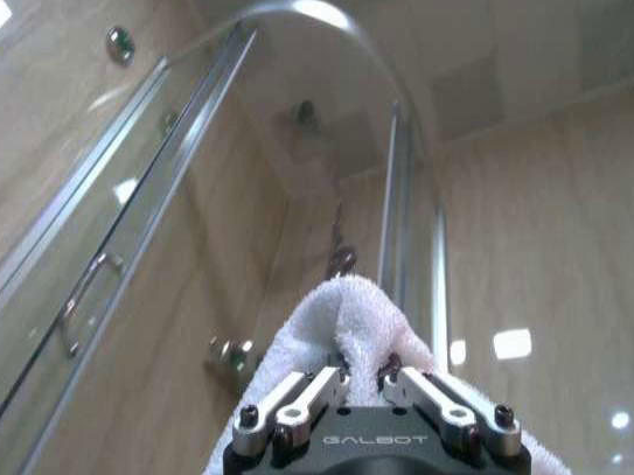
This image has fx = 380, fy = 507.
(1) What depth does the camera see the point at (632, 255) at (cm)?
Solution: Along the camera's viewing axis, the point at (632, 255) is 89.6 cm out.
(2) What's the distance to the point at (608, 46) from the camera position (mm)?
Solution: Measured from the camera, the point at (608, 46) is 1124 mm away.
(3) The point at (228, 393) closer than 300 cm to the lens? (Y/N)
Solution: Y.
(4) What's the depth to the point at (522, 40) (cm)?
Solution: In this image, the depth of the point at (522, 40) is roughly 117.7 cm.
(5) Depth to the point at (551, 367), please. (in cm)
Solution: From the lens, the point at (551, 367) is about 85.6 cm away.
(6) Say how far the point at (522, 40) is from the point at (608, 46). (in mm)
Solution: The point at (522, 40) and the point at (608, 46) sit about 261 mm from each other.
